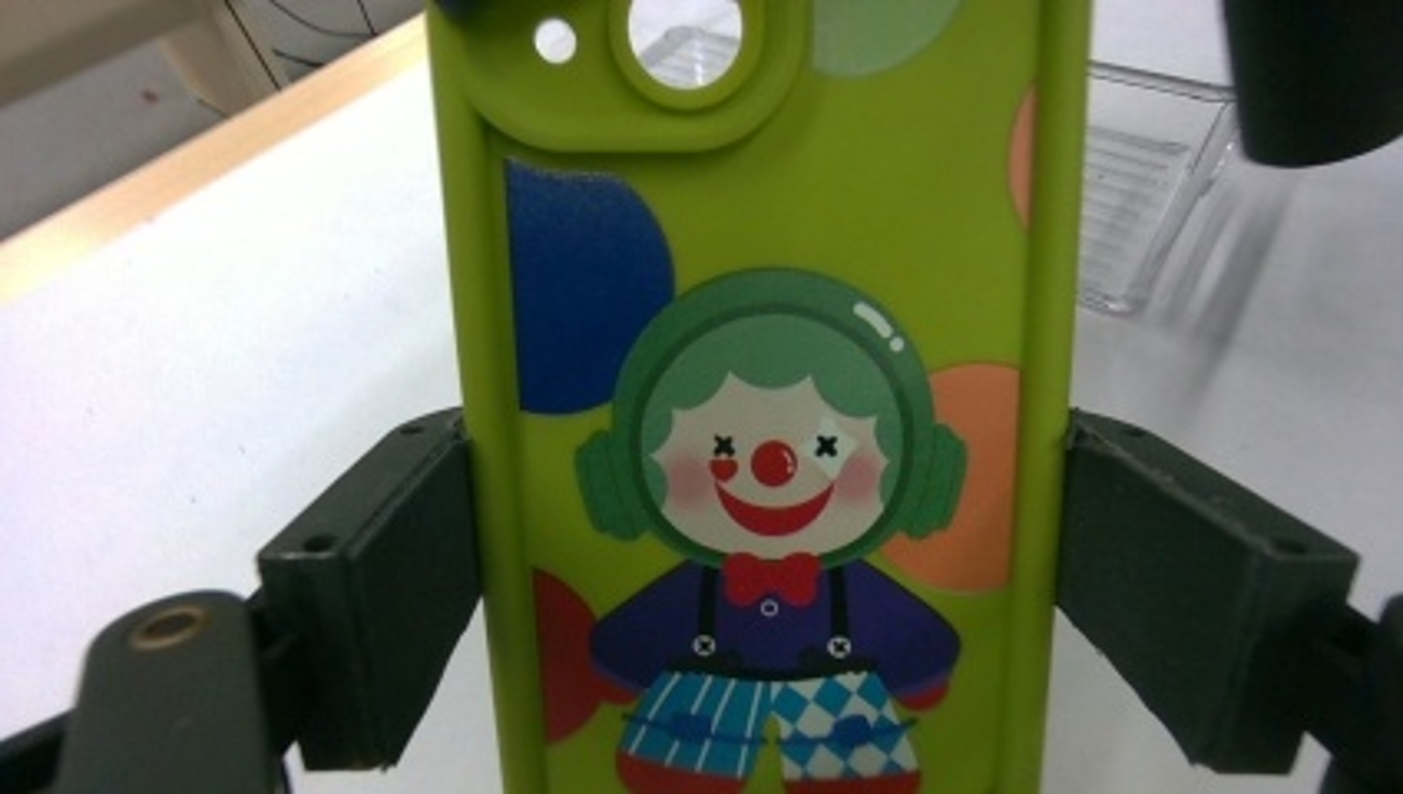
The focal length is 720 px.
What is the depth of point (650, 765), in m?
0.094
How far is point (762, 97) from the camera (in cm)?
8.1
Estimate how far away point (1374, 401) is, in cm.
20.0
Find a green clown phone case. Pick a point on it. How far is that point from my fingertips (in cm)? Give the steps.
Where the fingertips would meet: pixel (762, 445), depth ~ 11.4 cm
Green clown phone case: pixel (766, 266), depth ~ 8.5 cm
Ahead = object depth - fingertip depth = 8.5 - 11.4 = -2.9 cm
Right of the fingertips ~ -0.2 cm
Down from the fingertips ~ -2.3 cm
Distance = sqrt(ahead**2 + right**2 + down**2) = sqrt((-2.9)**2 + (-0.2)**2 + (-2.3)**2) = 3.7 cm
